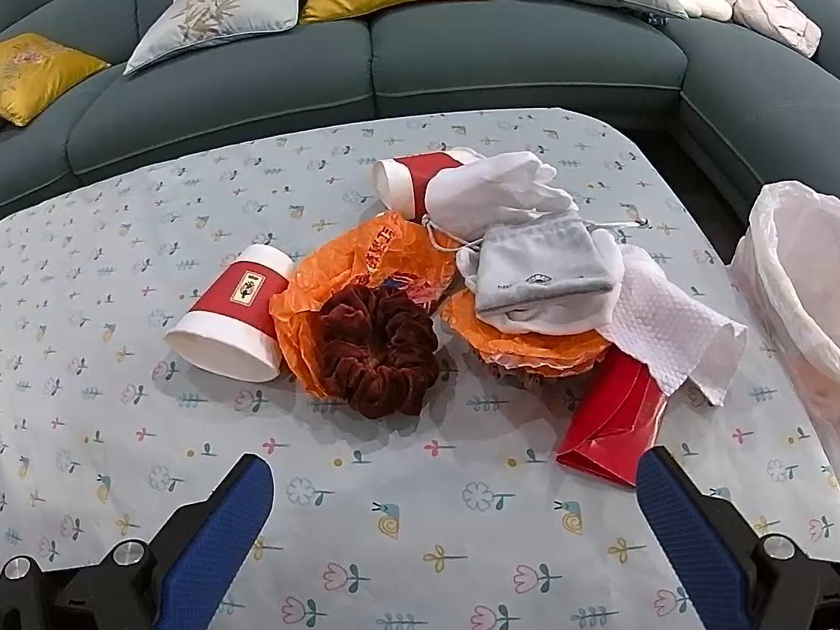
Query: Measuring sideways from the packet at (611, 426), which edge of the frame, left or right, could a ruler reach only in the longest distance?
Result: left
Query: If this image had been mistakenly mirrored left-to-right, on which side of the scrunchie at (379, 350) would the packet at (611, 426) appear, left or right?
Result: left
